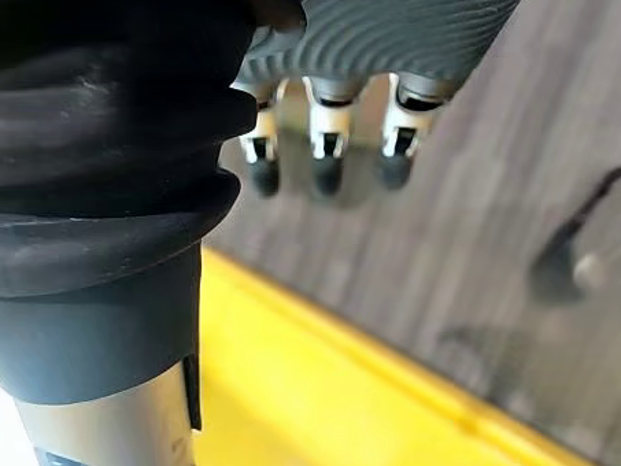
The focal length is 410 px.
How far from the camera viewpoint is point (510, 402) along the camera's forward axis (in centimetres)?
56.0

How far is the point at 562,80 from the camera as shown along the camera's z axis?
1.840 feet

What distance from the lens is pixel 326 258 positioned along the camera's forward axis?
701 millimetres

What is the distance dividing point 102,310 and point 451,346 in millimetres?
604

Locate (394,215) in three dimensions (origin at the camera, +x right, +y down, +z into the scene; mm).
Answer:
(127, -25, 651)

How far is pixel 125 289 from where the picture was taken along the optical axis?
2.39 inches

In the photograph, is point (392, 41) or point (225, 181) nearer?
point (225, 181)

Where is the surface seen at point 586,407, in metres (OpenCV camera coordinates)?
(0.324, 0.208, 0.523)

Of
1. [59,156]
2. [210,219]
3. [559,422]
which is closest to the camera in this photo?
[59,156]

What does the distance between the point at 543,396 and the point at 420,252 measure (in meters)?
0.23

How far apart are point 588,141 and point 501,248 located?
161 mm

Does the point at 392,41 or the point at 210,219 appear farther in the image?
the point at 392,41

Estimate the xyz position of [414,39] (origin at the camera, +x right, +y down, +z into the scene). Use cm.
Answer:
(2.4, -4.5, 10.1)

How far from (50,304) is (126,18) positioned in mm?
39

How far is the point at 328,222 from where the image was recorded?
70.4 cm

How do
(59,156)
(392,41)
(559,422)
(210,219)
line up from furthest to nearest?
(559,422)
(392,41)
(210,219)
(59,156)

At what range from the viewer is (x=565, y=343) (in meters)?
0.54

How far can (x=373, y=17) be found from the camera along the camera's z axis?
0.293ft

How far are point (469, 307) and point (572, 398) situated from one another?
0.492 ft

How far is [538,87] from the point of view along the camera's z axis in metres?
0.57

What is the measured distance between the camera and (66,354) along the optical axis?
58mm

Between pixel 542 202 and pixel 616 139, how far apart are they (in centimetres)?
10.3

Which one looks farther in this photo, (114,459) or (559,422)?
(559,422)
